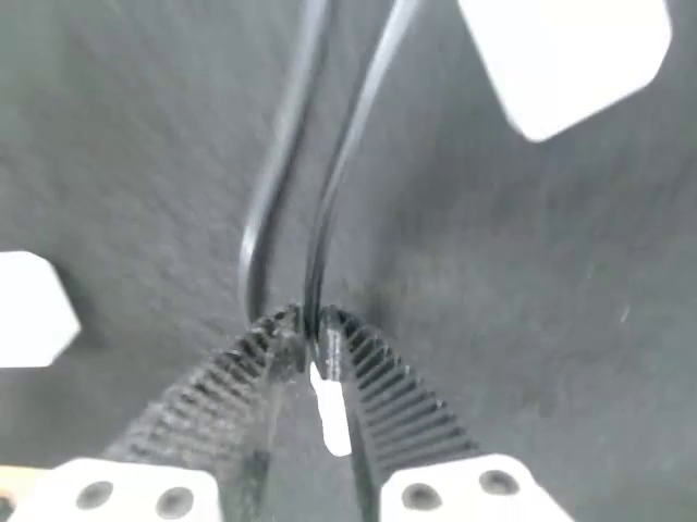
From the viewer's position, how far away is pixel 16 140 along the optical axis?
13.3 centimetres

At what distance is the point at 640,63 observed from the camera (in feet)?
0.39

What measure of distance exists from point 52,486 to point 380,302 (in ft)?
0.34

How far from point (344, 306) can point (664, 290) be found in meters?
0.10

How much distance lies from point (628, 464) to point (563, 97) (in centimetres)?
14.9

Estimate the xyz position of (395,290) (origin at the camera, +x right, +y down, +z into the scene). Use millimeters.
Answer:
(17, 12, 154)

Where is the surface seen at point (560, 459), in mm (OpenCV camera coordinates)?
(83, 79, 190)

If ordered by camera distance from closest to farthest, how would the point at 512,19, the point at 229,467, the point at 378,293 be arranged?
1. the point at 229,467
2. the point at 512,19
3. the point at 378,293

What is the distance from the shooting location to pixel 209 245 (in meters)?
0.15

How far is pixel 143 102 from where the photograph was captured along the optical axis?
0.13 meters

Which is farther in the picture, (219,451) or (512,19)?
(512,19)

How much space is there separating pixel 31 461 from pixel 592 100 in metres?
0.24

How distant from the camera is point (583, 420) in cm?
17.9

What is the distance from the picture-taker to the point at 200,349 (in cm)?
16.9

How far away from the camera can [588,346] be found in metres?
0.16

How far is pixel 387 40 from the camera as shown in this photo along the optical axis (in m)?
0.12

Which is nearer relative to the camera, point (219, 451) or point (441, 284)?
point (219, 451)
